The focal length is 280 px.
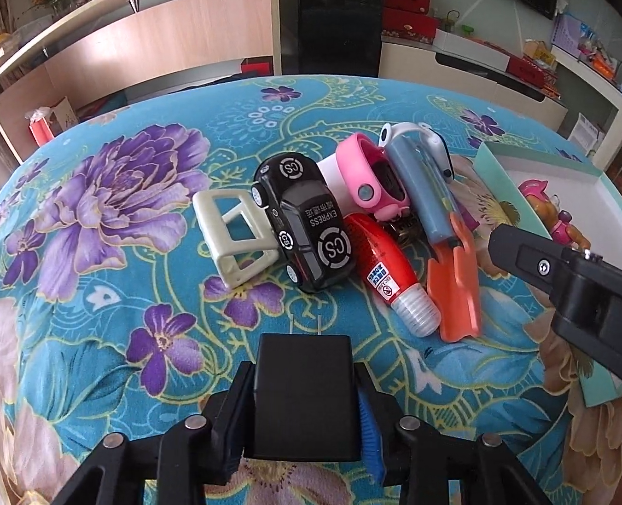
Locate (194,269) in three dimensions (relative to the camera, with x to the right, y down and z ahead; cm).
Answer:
(-6.8, 0.8, 15.5)

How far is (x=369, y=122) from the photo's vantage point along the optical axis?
0.256 meters

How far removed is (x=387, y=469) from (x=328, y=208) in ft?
0.351

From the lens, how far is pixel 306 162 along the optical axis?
0.137 metres

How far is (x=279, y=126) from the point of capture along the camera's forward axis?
245 millimetres

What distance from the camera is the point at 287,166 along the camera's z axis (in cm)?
13.3

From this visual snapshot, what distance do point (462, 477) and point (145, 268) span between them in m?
0.188

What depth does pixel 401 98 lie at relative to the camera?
295 millimetres

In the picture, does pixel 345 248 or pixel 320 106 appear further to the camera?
pixel 320 106

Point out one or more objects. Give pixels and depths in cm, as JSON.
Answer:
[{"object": "black box", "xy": [304, 393], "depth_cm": 9.0}, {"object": "pink watch", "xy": [370, 180], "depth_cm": 13.2}, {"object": "black toy car", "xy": [305, 221], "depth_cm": 12.5}, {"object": "white watch", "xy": [423, 140], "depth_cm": 16.8}, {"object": "red tube", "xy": [391, 273], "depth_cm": 13.8}]

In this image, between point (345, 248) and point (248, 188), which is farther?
point (248, 188)

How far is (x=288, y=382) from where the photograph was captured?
94 millimetres

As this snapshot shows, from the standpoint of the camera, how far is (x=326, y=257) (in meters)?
0.130

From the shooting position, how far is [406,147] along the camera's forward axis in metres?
0.159

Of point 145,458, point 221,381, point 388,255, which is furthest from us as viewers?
point 388,255

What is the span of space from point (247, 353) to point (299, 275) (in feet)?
0.153

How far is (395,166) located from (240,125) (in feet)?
0.530

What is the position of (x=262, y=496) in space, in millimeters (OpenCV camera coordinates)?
(-20, 103, 85)
